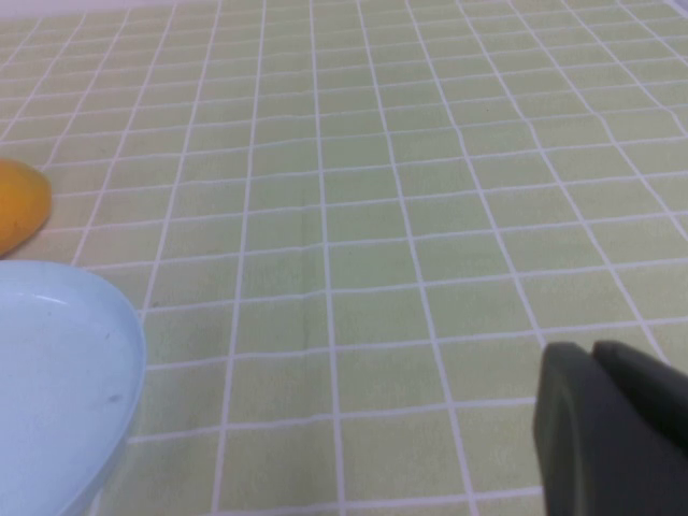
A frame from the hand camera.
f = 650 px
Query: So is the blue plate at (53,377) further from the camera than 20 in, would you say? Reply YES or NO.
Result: NO
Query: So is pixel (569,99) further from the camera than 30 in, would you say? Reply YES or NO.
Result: NO
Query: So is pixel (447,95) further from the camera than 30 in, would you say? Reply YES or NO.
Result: NO
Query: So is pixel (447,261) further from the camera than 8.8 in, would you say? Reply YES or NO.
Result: YES
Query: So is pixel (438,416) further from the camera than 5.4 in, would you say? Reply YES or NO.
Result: YES
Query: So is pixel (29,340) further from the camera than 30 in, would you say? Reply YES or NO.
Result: NO
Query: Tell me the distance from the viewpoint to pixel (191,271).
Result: That's 14.7 in.
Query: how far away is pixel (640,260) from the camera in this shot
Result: Maybe 14.3 in.
